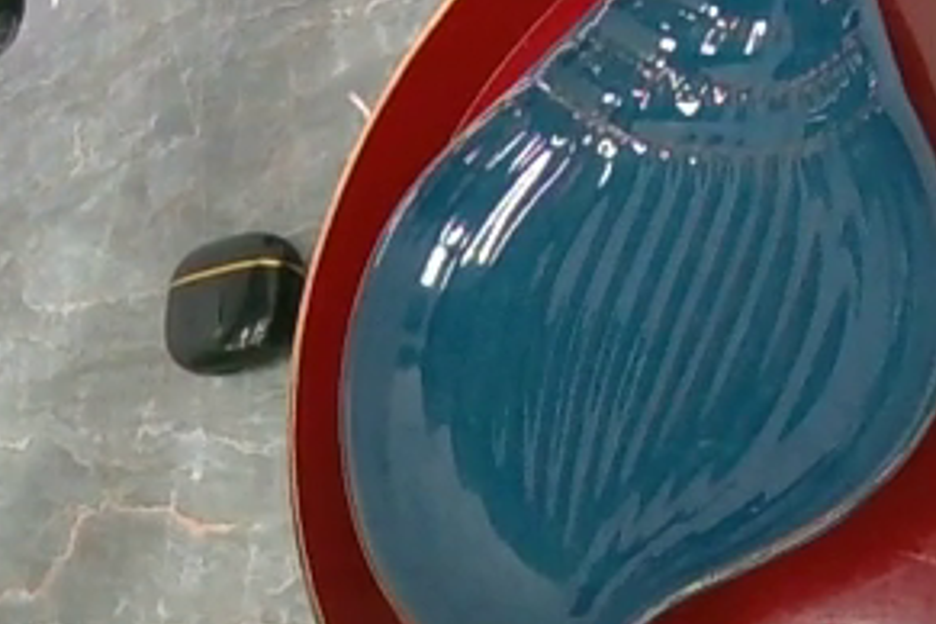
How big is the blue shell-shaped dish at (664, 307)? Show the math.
Actual span ≈ 16.9 cm
Opposite edges: (384, 589), (899, 86)
Span in the image = √((899 - 384)² + (589 - 86)²) = 720 px
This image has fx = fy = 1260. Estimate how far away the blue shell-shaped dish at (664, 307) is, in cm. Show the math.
Depth = focal length · actual span / span in the image = 1260 · 16.9 / 720 = 29.6 cm
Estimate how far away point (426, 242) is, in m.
0.337
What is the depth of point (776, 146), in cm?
29.0
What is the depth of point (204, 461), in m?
0.425
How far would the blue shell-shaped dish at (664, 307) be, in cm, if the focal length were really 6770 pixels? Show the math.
Depth = focal length · actual span / span in the image = 6770 · 16.9 / 720 = 158.9 cm
